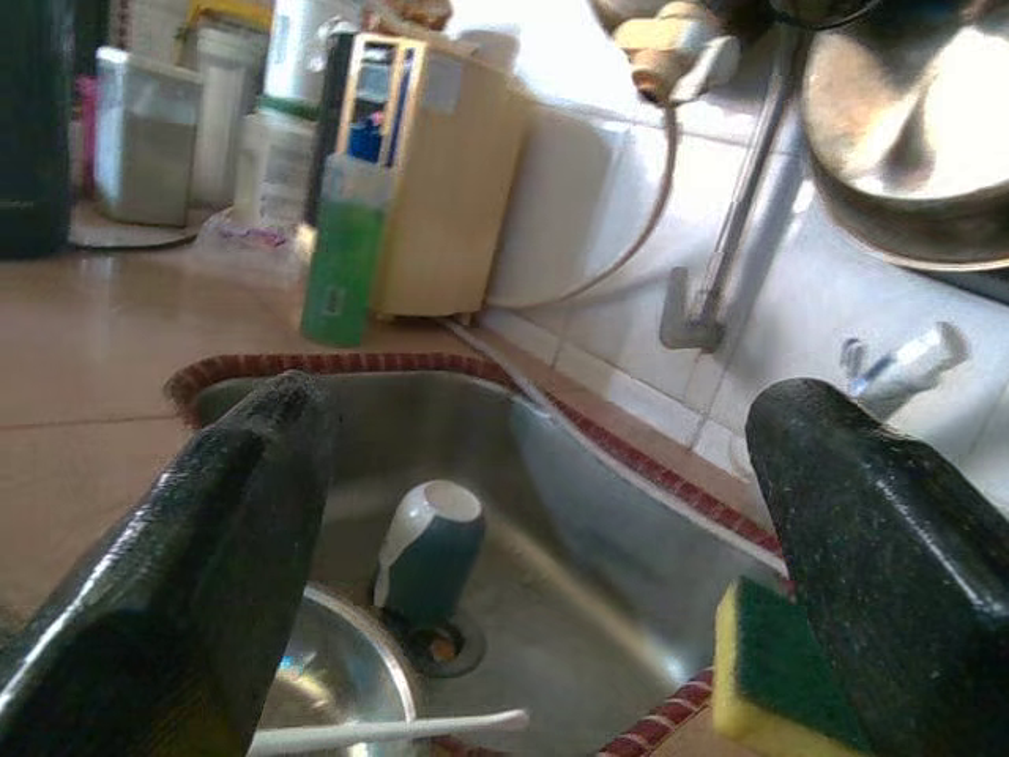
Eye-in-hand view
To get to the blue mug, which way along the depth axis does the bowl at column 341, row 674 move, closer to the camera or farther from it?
farther
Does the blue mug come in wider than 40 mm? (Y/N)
Y
